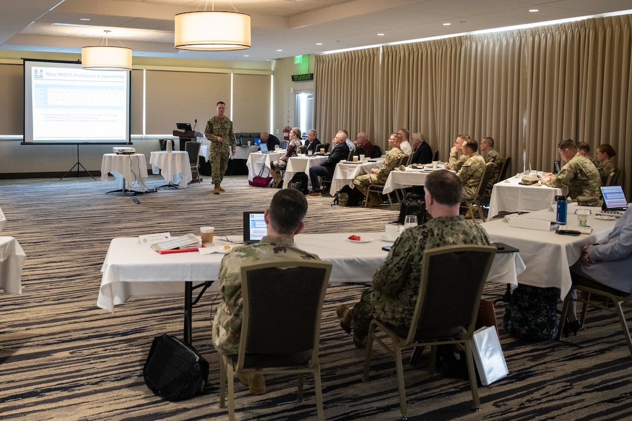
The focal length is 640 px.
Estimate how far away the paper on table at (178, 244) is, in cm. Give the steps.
Edges: (151, 247), (199, 237)
True span ≈ 28.9 cm
Apparent span = sqrt((199 - 151)^2 + (247 - 237)^2) = 49 px
Distance from the camera = focal length * true span / apparent span = 640 * 28.9 / 49 = 377.5 cm
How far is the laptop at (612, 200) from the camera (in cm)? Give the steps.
Edges: (615, 185), (615, 214)
True span ≈ 25.8 cm
Apparent span = 214 - 185 = 29 px
Distance from the camera = focal length * true span / apparent span = 640 * 25.8 / 29 = 569.4 cm
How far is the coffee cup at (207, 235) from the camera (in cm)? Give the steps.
Edges: (207, 226), (207, 246)
True span ≈ 11.9 cm
Apparent span = 246 - 226 = 20 px
Distance from the camera = focal length * true span / apparent span = 640 * 11.9 / 20 = 380.8 cm
